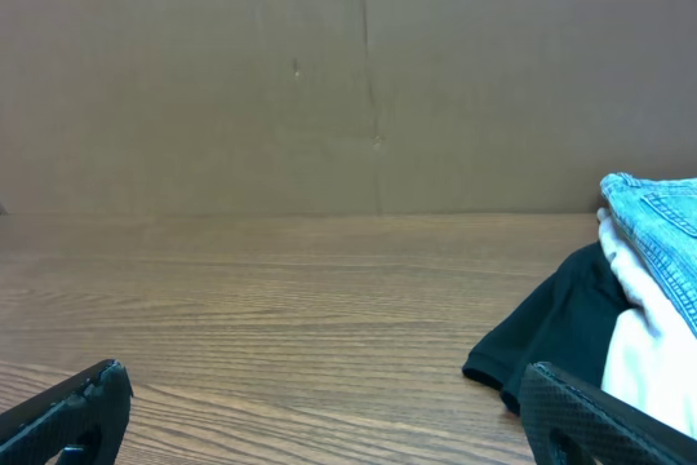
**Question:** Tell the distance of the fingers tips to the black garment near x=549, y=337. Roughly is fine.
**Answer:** 30 cm.

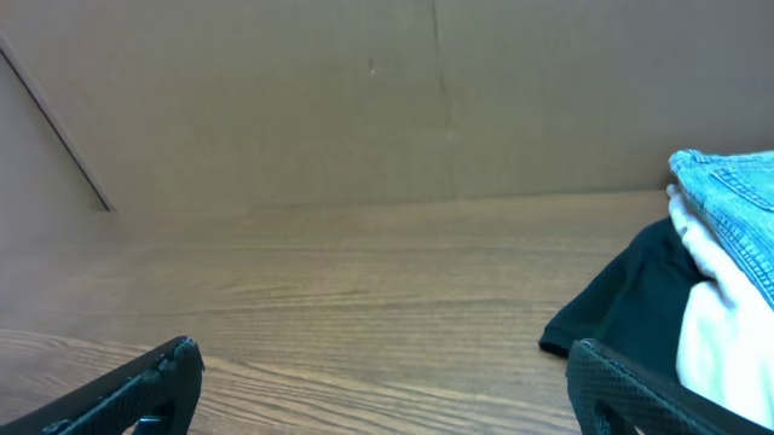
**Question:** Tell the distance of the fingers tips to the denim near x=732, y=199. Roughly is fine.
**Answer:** 41 cm.

